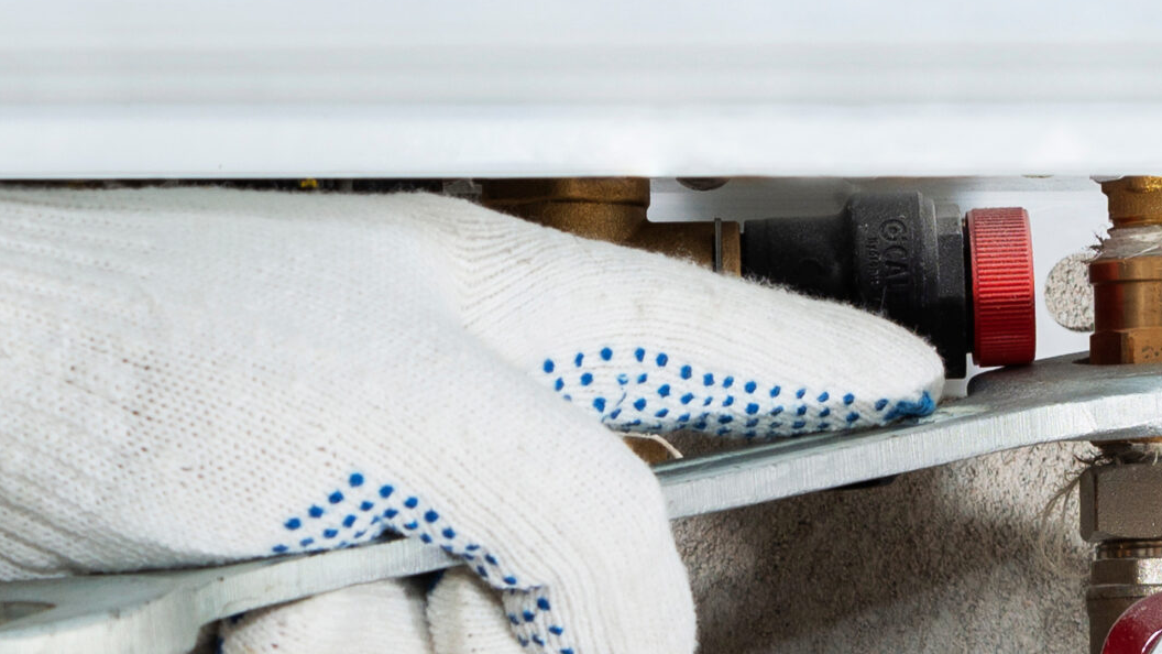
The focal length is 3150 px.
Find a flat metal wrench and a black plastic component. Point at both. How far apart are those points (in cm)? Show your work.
Flat metal wrench: at (724, 477), depth ≈ 50.6 cm
Black plastic component: at (877, 265), depth ≈ 55.1 cm
Difference across the image ≈ 4.7 cm
Depth difference = 55.1 − 50.6 = 4.5 cm
Straight-line distance = √(difference across the image² + depth difference²) = √(4.7² + 4.5²) = 6.5 cm
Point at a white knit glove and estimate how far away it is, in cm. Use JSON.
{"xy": [299, 432], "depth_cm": 48.9}
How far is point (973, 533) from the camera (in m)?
0.66
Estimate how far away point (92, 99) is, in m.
0.45
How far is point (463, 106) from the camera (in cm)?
45.6
